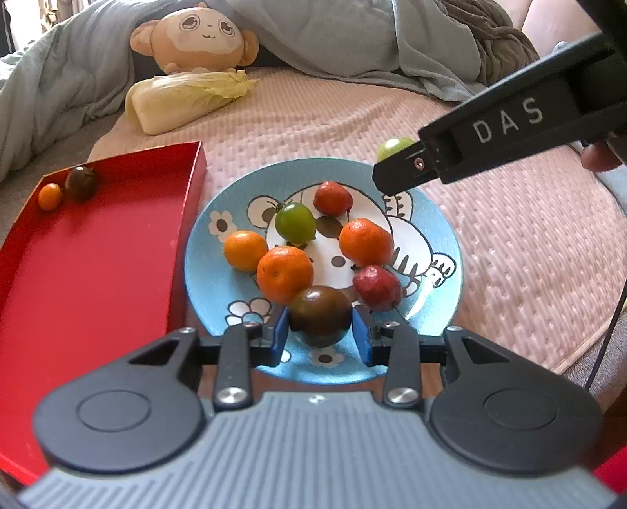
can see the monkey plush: true
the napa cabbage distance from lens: 33 centimetres
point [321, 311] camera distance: 14 centimetres
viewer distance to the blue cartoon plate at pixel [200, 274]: 19 centimetres
